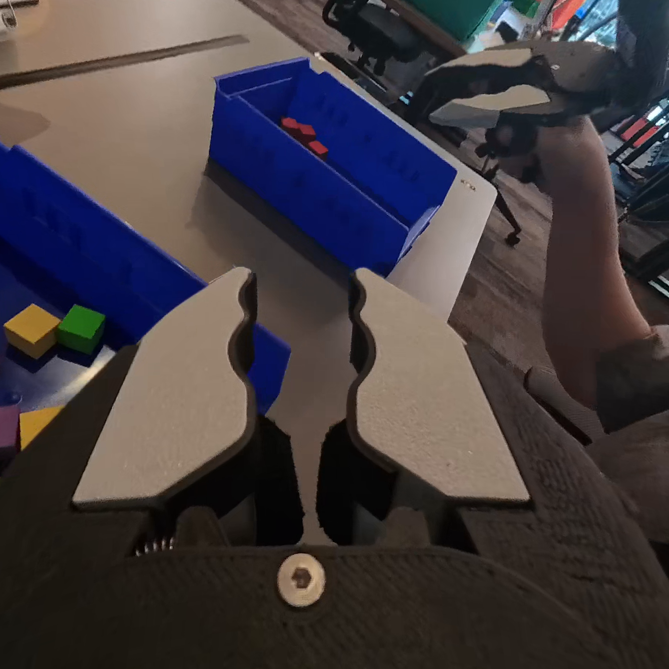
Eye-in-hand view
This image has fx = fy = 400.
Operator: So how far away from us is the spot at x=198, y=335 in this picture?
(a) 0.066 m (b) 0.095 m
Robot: b
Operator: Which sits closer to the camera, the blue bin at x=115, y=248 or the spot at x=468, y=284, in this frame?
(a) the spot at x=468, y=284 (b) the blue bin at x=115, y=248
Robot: b
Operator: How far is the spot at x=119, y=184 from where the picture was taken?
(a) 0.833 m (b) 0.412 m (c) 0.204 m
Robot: b
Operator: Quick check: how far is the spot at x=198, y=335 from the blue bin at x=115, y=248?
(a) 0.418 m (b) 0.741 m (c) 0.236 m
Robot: c
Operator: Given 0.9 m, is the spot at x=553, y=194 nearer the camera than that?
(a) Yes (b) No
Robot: a
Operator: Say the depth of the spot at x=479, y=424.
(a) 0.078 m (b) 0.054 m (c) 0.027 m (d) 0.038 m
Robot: a
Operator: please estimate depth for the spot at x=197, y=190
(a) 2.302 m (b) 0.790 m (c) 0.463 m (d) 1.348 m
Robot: c
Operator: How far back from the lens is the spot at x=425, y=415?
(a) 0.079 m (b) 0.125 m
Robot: a
